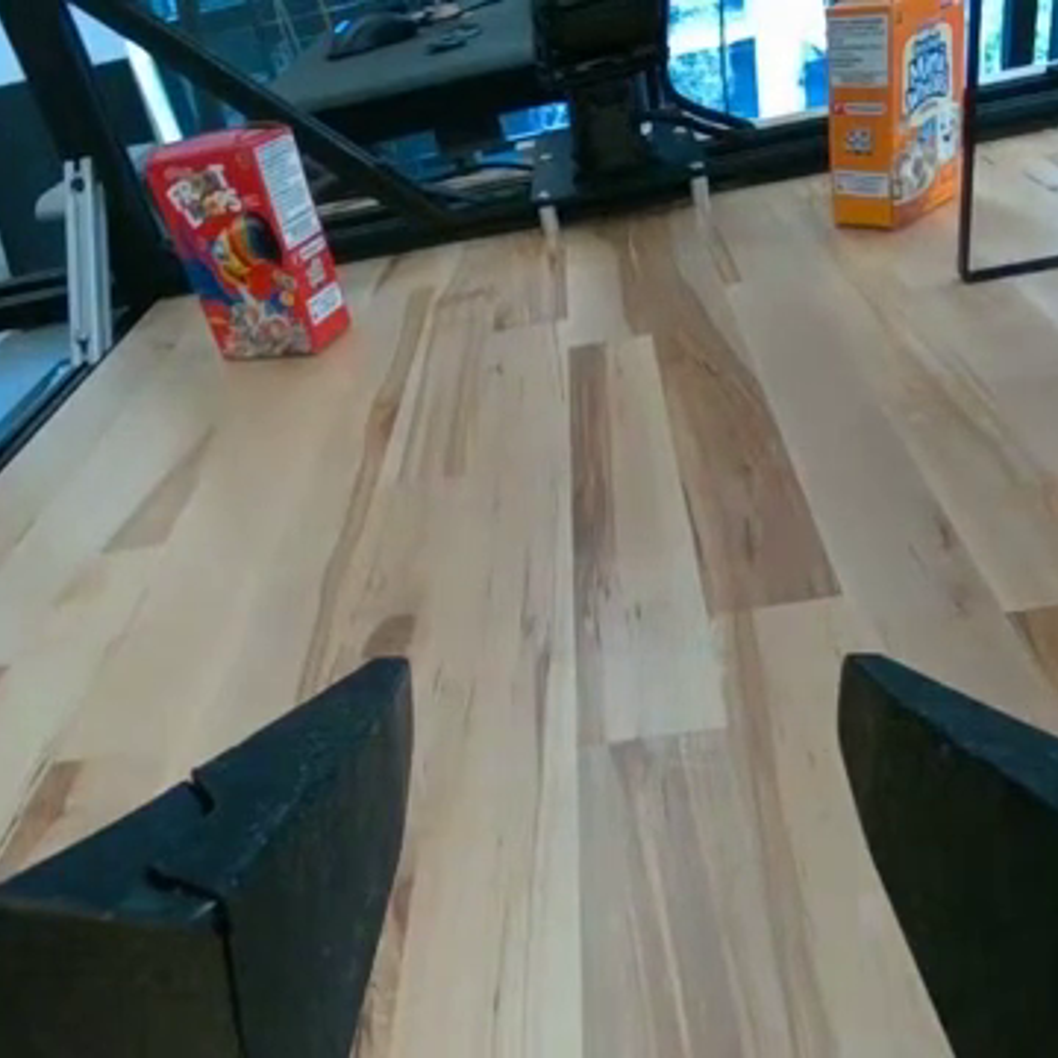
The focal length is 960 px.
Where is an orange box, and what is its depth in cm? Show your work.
Location: (912, 160)
Opposite edges: (830, 114), (959, 114)
Size in the image = 959 − 830 = 129 px
Actual size ≈ 7.7 cm
Distance from the camera = focal length × actual size / size in the image = 960 × 7.7 / 129 = 57.3 cm
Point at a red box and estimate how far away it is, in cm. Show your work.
Location: (224, 174)
Opposite edges: (213, 134), (282, 353)
Size in the image = √((282 − 213)² + (353 − 134)²) = 230 px
Actual size ≈ 12.5 cm
Distance from the camera = focal length × actual size / size in the image = 960 × 12.5 / 230 = 52.2 cm
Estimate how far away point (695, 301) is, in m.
0.528
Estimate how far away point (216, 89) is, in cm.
64.4
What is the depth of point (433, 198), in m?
0.706
